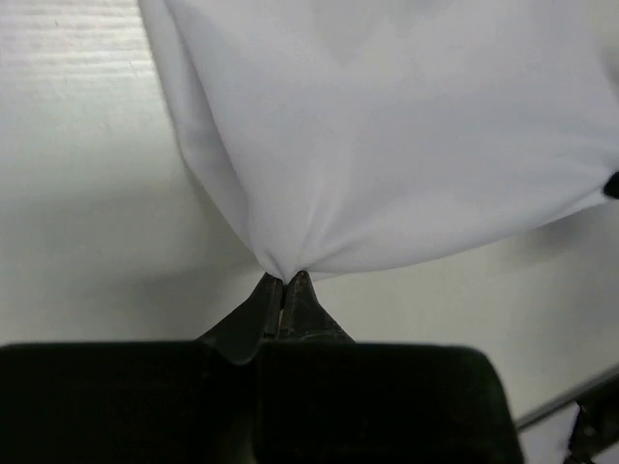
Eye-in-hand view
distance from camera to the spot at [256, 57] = 18.1 centimeters
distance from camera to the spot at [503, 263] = 29.9 centimeters
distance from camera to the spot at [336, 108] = 19.9 centimeters
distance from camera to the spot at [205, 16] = 16.8 centimeters
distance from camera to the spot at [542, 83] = 24.3 centimeters
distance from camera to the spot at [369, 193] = 20.7 centimeters
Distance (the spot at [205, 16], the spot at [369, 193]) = 11.6 centimeters
